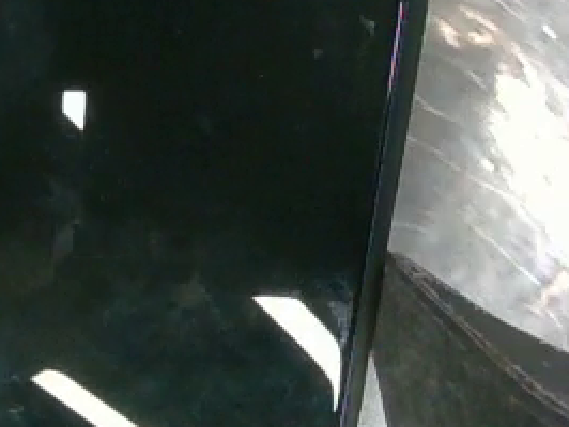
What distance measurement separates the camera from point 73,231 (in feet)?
0.439

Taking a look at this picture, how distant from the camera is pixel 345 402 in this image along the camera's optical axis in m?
0.152

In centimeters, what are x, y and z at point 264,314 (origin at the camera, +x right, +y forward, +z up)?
(-0.4, 14.3, -1.7)

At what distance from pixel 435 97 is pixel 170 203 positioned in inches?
2.54

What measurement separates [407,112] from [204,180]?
0.108 feet

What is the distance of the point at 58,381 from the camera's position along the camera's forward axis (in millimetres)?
146

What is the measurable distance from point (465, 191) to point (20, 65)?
0.094 m

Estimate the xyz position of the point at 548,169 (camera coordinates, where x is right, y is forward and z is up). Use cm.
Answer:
(5.1, 17.2, 0.9)

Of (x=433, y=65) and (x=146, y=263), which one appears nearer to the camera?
(x=146, y=263)

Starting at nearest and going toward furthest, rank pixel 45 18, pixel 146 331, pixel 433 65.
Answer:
pixel 45 18 → pixel 146 331 → pixel 433 65

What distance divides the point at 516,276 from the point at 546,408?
95 mm

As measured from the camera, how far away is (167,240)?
0.136 m

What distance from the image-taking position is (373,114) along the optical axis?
0.129m

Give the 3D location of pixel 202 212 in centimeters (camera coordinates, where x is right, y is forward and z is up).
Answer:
(-1.3, 13.4, 0.0)

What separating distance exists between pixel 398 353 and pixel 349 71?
4.4 centimetres

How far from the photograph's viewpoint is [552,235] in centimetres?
17.5

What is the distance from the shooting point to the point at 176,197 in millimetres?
133

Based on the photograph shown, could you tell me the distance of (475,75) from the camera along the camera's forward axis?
16.8 cm

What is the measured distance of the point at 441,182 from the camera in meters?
0.174

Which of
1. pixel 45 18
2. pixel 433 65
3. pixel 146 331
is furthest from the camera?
pixel 433 65

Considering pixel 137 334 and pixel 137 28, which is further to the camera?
pixel 137 334

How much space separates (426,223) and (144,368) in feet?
0.218
